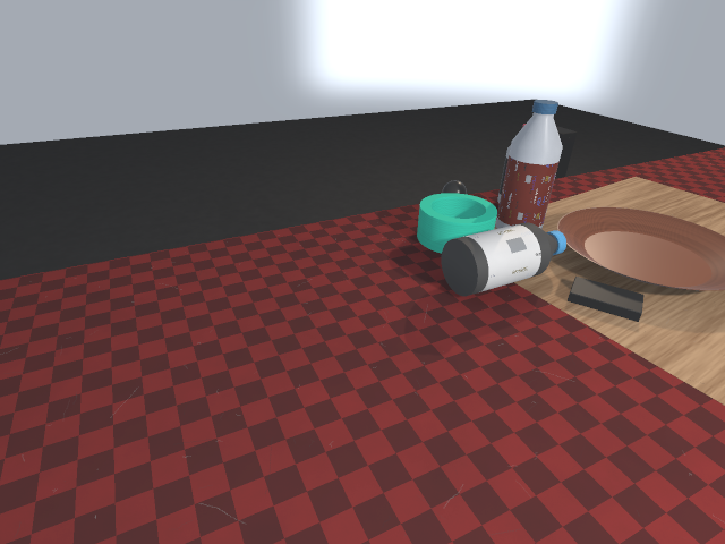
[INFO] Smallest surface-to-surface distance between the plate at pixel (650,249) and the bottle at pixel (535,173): 21 millimetres
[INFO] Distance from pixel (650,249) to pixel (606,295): 174 millimetres
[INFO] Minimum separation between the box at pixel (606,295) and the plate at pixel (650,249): 14 millimetres
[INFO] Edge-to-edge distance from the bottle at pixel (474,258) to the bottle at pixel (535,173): 64 millimetres
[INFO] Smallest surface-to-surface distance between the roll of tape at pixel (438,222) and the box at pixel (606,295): 119 millimetres
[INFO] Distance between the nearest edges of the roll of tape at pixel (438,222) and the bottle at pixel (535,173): 26 millimetres
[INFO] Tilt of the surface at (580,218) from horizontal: 30°
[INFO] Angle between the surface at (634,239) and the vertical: 90°
